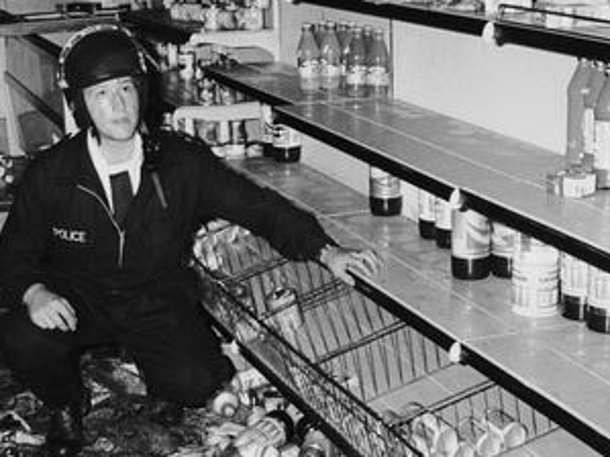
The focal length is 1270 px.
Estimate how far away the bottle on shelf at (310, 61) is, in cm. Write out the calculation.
Opposite edges: (308, 24), (308, 90)
Actual span ≈ 29.4 cm
Apparent span = 90 − 24 = 66 px
Depth = focal length × actual span ÷ apparent span = 1270 × 29.4 ÷ 66 = 565.7 cm
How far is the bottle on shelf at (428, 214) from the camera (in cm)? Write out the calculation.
Opposite edges: (427, 191), (426, 239)
Actual span ≈ 17.6 cm
Apparent span = √((427 − 426)² + (239 − 191)²) = 48 px
Depth = focal length × actual span ÷ apparent span = 1270 × 17.6 ÷ 48 = 465.7 cm
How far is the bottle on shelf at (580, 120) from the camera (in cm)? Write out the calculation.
Opposite edges: (586, 60), (573, 166)
Actual span ≈ 31.7 cm
Apparent span = √((586 − 573)² + (166 − 60)²) = 107 px
Depth = focal length × actual span ÷ apparent span = 1270 × 31.7 ÷ 107 = 376.3 cm
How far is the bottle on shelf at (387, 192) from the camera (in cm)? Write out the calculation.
Opposite edges: (379, 169), (379, 216)
Actual span ≈ 18.5 cm
Apparent span = 216 − 169 = 47 px
Depth = focal length × actual span ÷ apparent span = 1270 × 18.5 ÷ 47 = 499.9 cm
